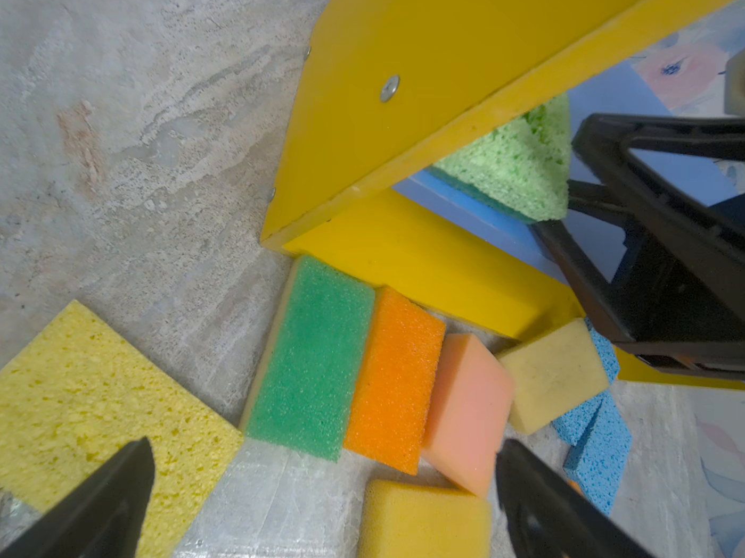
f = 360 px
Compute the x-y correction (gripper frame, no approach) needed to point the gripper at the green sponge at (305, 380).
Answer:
Move the gripper 1.0 centimetres to the left and 8.8 centimetres down.
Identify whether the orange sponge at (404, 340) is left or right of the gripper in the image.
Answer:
right
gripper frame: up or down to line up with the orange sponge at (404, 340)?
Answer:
You'd move down.
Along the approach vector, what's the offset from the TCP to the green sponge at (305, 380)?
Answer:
The green sponge at (305, 380) is 11.6 centimetres ahead.
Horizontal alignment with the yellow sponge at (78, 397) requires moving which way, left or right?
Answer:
Left, as far as I can tell.
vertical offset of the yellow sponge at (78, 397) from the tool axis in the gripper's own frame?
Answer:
Move 5.2 centimetres down.
